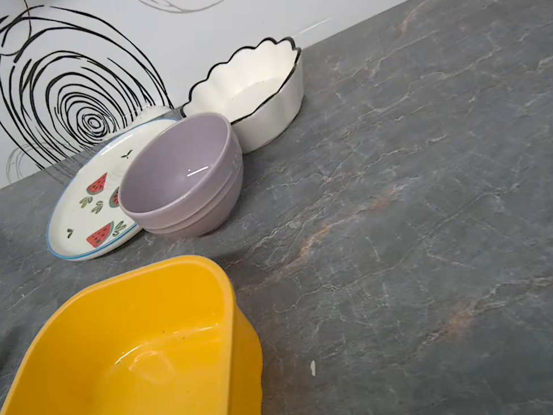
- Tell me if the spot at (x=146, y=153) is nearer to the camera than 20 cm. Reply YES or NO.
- NO.
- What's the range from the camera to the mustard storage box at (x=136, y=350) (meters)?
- Roughly 0.286 m.
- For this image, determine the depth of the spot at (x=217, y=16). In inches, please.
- Roughly 20.3 in.
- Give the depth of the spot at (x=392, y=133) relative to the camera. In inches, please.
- Roughly 12.9 in.
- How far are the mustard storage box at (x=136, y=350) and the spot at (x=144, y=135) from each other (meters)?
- Roughly 0.306 m.
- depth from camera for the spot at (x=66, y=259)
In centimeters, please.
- Roughly 39.8 cm.
